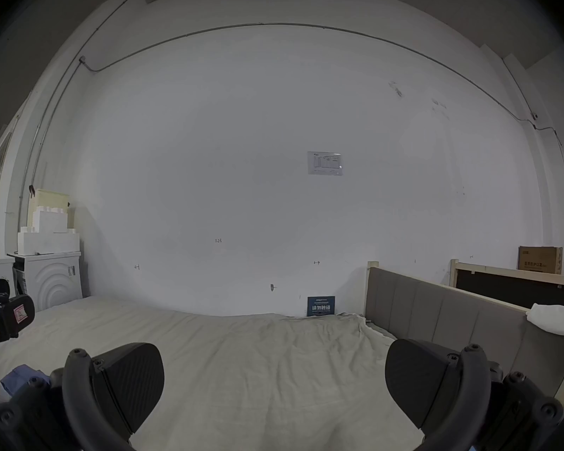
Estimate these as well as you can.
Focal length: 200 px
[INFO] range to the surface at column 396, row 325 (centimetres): 69
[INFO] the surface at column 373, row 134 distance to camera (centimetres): 127
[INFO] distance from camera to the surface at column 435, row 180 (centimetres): 125
